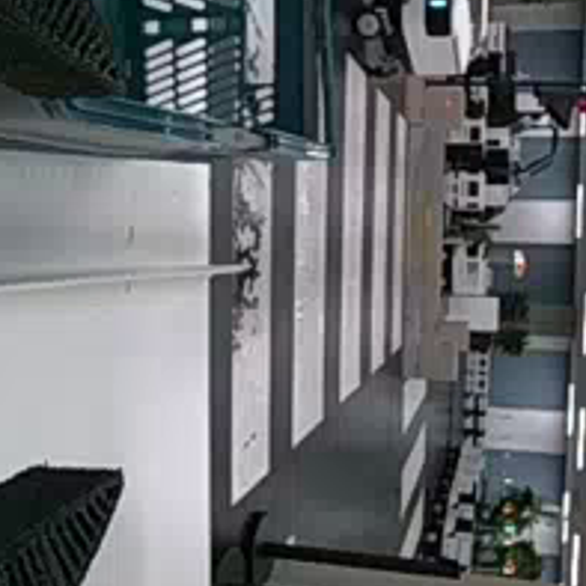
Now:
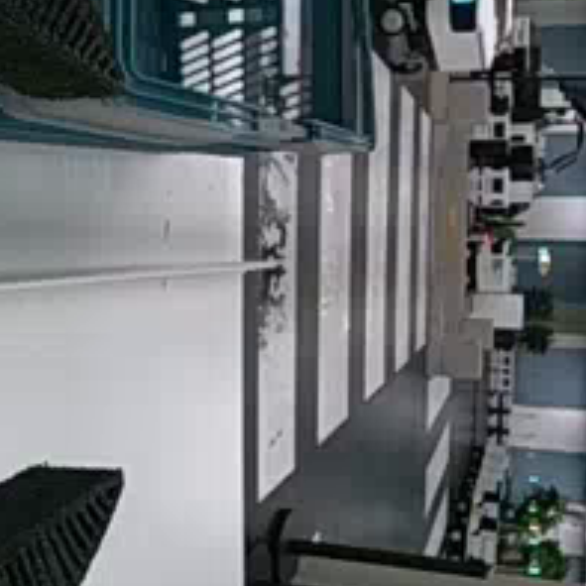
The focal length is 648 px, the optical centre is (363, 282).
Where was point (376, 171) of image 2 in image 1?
[352, 172]
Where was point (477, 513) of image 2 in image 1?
[453, 514]
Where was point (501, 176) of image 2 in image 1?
[476, 180]
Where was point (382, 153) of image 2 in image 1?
[357, 154]
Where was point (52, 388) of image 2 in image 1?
[14, 392]
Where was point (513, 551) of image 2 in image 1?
[488, 552]
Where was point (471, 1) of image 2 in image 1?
[446, 6]
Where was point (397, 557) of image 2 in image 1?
[372, 559]
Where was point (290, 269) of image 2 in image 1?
[264, 271]
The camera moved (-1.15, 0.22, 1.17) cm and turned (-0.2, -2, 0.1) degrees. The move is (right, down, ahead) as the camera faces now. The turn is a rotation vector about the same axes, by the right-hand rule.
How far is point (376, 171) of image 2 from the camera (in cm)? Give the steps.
Match in image 1: (352, 172)
Lens distortion: small
Corrected for the turn = (352, 172) rotated by (0.2, 2, -0.1) degrees = (374, 170)
Parallax in x = 374 − 376 = -2 px, too small to triangulate
Depth ≈ 424.6 cm
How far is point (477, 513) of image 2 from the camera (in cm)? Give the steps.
Match in image 1: (453, 514)
Lens distortion: small
Corrected for the turn = (453, 514) rotated by (0.2, 2, -0.1) degrees = (476, 513)
Parallax in x = 476 − 477 = -1 px, too small to triangulate
Depth ≈ 936.6 cm
